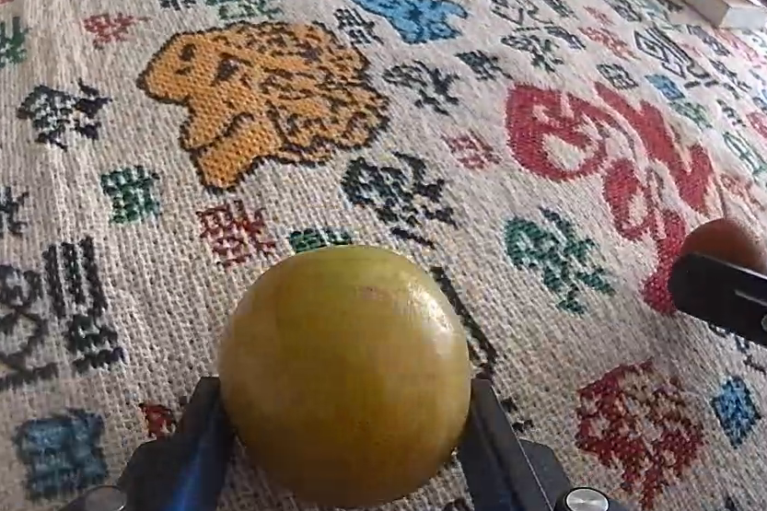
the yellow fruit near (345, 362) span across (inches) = 2
